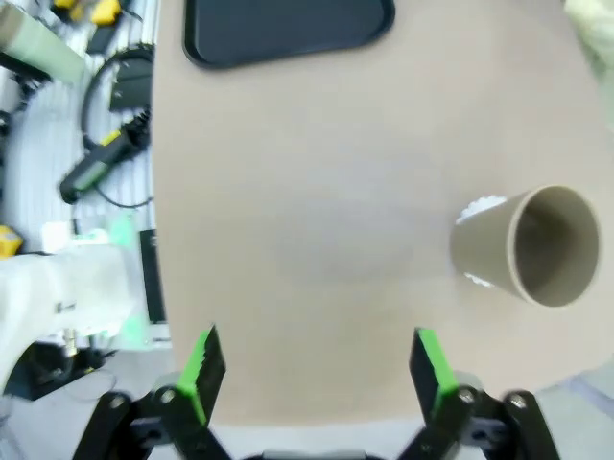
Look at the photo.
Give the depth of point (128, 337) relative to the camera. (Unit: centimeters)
Depth: 53.4 cm.
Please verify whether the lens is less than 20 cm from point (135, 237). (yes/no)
no
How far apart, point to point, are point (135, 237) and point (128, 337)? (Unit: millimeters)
Somewhere around 177 mm.
